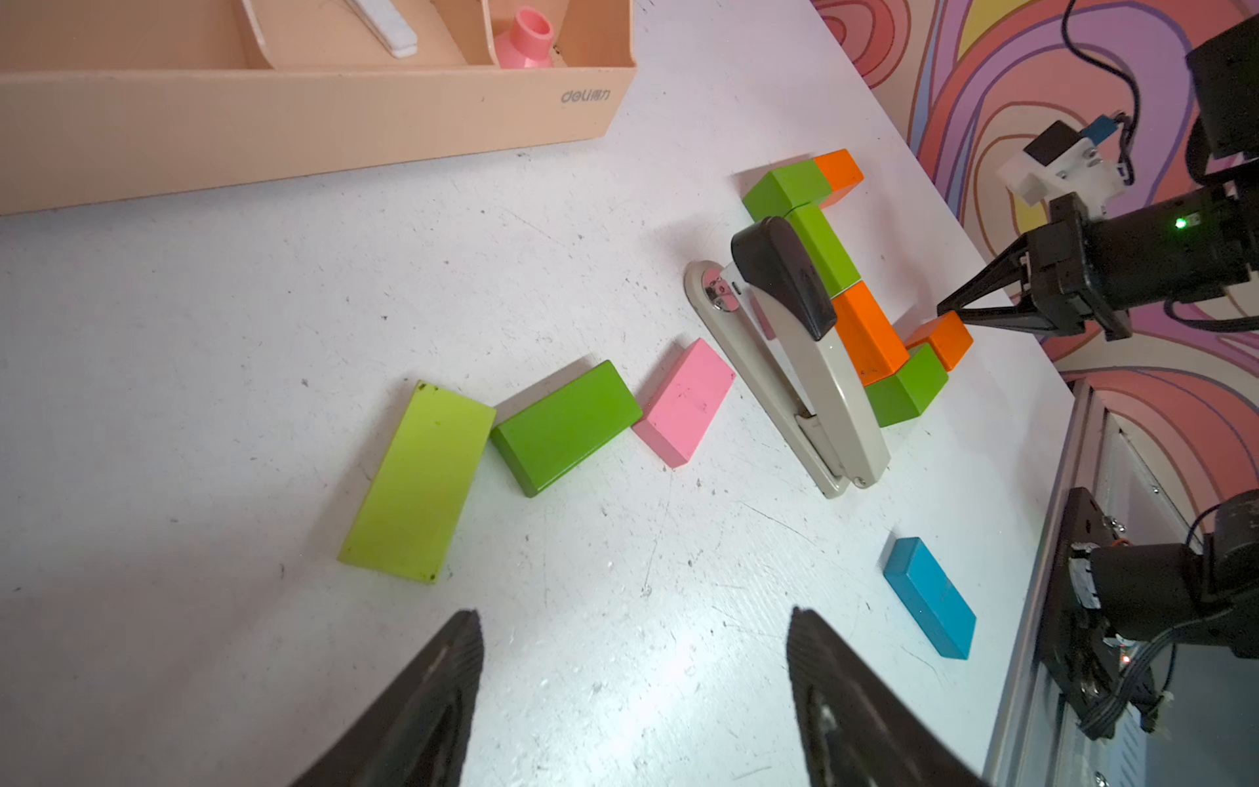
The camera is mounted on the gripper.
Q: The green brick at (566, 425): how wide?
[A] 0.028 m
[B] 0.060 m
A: [A] 0.028 m
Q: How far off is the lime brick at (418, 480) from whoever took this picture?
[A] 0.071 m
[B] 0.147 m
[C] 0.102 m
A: [B] 0.147 m
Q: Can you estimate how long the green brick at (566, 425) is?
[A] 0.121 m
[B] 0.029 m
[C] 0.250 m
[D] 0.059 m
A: [D] 0.059 m
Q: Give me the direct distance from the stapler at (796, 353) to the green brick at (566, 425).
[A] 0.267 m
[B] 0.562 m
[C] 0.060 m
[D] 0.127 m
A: [D] 0.127 m
